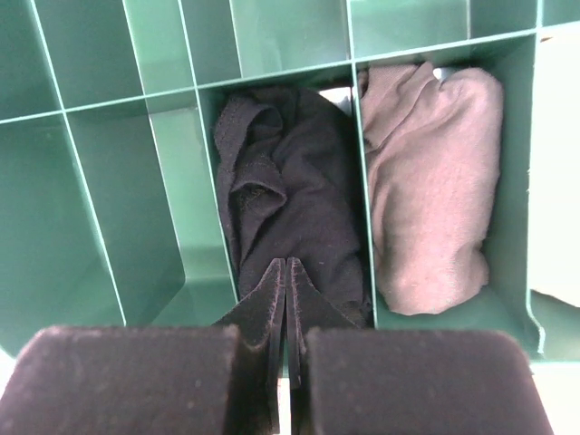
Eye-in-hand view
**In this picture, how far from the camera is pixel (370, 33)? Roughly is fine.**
0.18 meters

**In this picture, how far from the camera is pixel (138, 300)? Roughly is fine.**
0.18 meters

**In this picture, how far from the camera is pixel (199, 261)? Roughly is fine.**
0.23 meters

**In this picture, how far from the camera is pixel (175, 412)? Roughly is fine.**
0.03 meters

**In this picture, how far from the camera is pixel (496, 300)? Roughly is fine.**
0.16 meters

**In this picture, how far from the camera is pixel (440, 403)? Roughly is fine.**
0.03 meters

